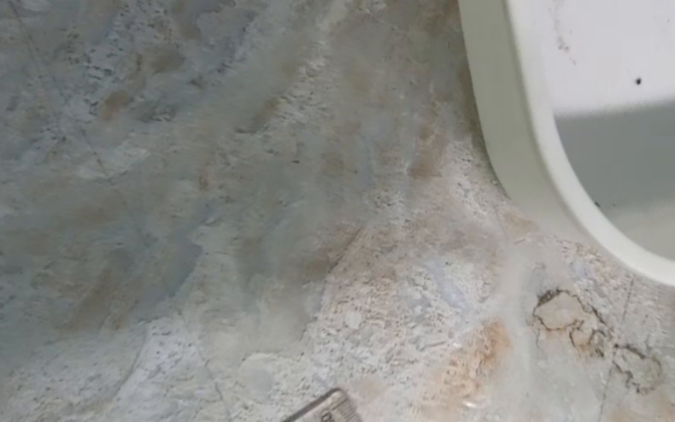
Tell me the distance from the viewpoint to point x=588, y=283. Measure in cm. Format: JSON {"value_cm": 19.0}
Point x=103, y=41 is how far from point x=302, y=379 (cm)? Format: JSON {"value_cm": 10.6}
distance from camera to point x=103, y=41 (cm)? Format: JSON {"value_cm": 17.7}
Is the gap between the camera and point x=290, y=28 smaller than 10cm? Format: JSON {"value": false}
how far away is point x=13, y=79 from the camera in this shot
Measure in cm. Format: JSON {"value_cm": 17.5}
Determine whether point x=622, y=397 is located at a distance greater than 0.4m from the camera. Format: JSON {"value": false}
